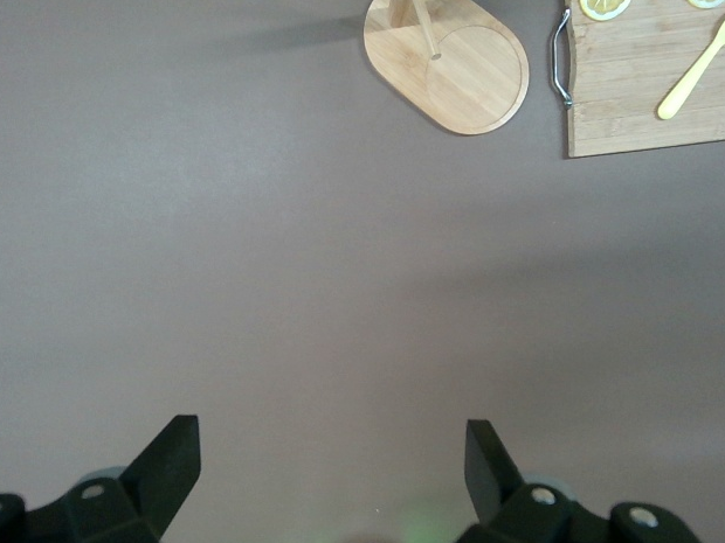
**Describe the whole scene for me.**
A mostly empty grey surface fills the view, with two black gripper fingers reaching in from the bottom edge. At the top there is a rounded wooden base with wooden pieces rising from it, and in the top right corner a wooden board with a metal handle holds lemon slices and a pale yellow utensil.

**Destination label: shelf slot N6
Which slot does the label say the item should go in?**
The label says it should go in shelf slot N6.

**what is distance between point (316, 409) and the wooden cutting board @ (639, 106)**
Around 582mm.

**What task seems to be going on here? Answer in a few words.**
Possibly tabletop kitchen-item handling; unclear

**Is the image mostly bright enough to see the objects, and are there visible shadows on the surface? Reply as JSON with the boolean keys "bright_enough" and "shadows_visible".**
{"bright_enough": true, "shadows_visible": true}

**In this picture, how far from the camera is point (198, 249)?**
That's 602mm.

